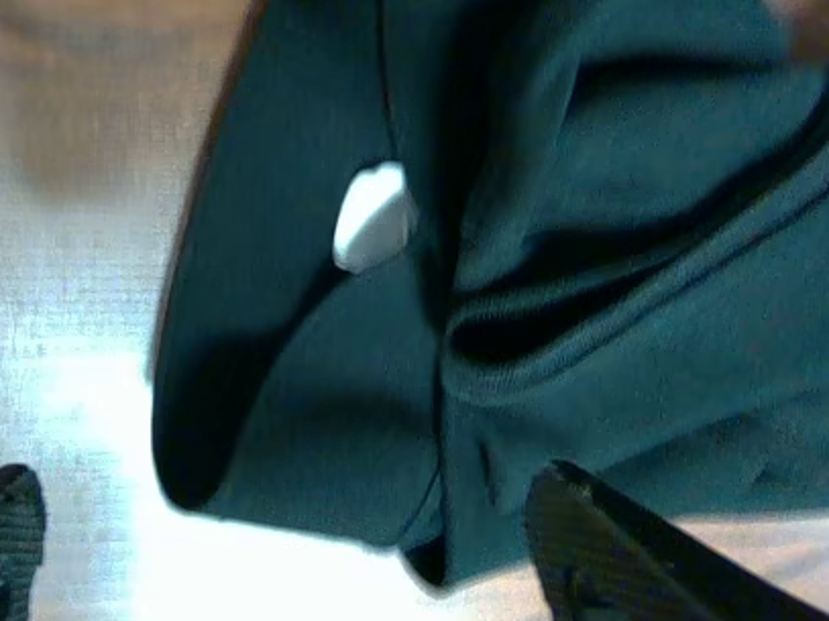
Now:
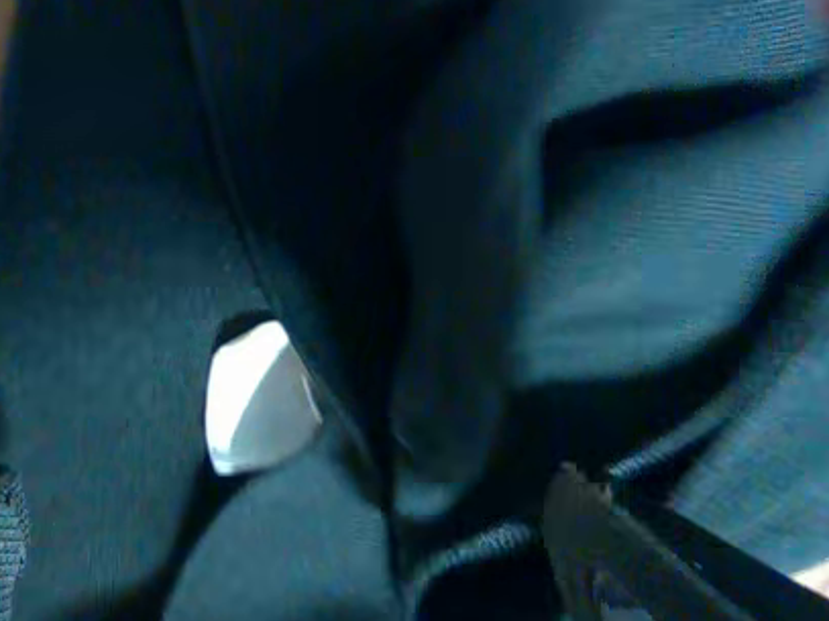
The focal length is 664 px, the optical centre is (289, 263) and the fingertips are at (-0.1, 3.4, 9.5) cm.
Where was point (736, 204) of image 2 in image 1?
[695, 130]
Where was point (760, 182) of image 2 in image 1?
[714, 119]
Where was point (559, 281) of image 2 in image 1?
[572, 157]
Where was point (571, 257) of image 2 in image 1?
[582, 143]
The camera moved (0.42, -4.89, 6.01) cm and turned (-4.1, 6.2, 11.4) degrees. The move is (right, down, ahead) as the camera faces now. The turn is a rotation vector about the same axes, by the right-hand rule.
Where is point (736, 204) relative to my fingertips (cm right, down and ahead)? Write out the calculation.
Same point in image 1: (695, 130)
Lens distortion: small
With the camera's turn undone = (695, 130) rotated by (4.1, -6.2, -11.4) degrees = (573, 20)
Shift in y = 20 - 204 = -184 px
Pixels from centre = 20 - 263 = -243 px
Depth = (focal length * move down - pixels from centre * move ahead) / shift = (664 * (-4.89) - (-243) * 6.01) / (-184) = (-3246.96 - (-1460.43)) / (-184) = -1786.53 / (-184) = 9.7 cm
Right of the camera = (x - centre x) * depth / focal length = (736 - 289) * 9.7 / 664 = 6.5 cm
Down from the camera = (y - centre y) * depth / focal length = (204 - 263) * 9.7 / 664 = -0.9 cm
Offset = (right, down, depth) - fingertips = (6.5, -0.9, 9.7) - (-0.1, 3.4, 9.5) = (6.6, -4.3, 0.2) cm
Between the fingers? no
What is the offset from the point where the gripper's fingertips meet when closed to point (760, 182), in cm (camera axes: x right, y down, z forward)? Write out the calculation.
Same point in image 1: (714, 119)
Lens distortion: small
With the camera's turn undone = (714, 119) rotated by (4.1, -6.2, -11.4) degrees = (588, 7)
Shift in y = 7 - 182 = -175 px
Pixels from centre = 7 - 263 = -256 px
Depth = (focal length * move down - pixels from centre * move ahead) / shift = (664 * (-4.89) - (-256) * 6.01) / (-175) = (-3246.96 - (-1538.56)) / (-175) = -1708.4 / (-175) = 9.8 cm
Right of the camera = (x - centre x) * depth / focal length = (760 - 289) * 9.8 / 664 = 7.0 cm
Down from the camera = (y - centre y) * depth / focal length = (182 - 263) * 9.8 / 664 = -1.2 cm
Offset = (right, down, depth) - fingertips = (7.0, -1.2, 9.8) - (-0.1, 3.4, 9.5) = (7.1, -4.6, 0.3) cm
Between the fingers? no
